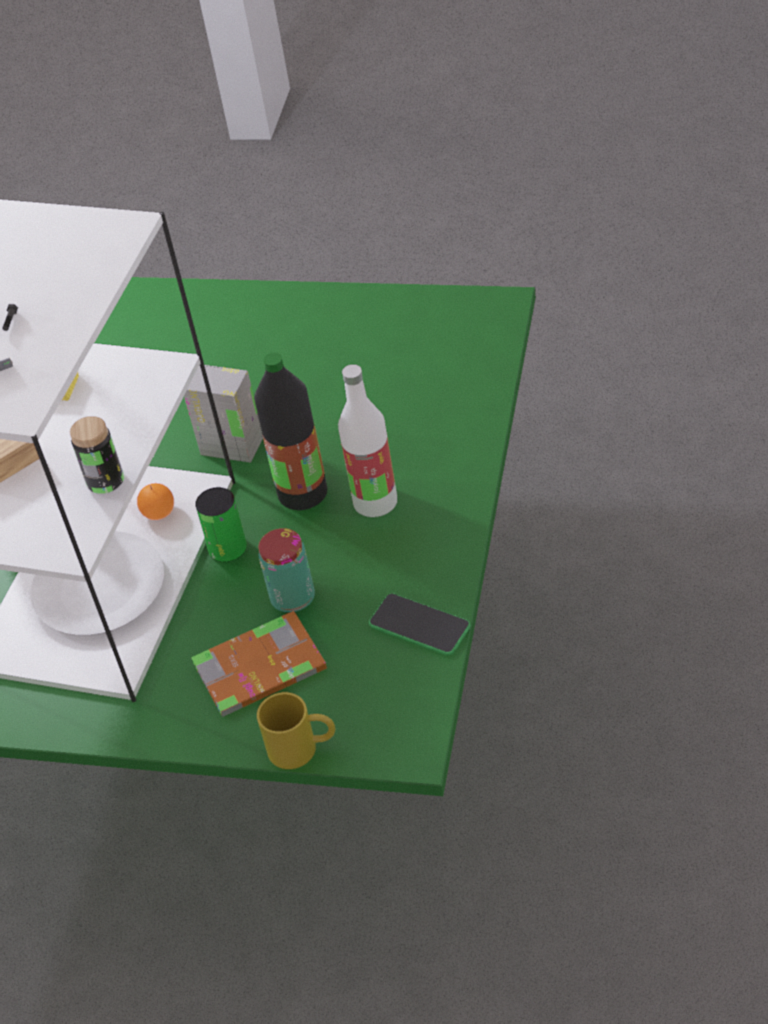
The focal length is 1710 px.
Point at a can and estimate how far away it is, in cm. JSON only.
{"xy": [221, 524], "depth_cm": 281.0}
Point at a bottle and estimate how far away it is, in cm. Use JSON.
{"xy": [290, 436], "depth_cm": 281.3}
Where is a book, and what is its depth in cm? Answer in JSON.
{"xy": [258, 663], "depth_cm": 270.7}
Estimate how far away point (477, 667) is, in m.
3.500
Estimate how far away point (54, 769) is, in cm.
345.3
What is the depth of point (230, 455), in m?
3.038
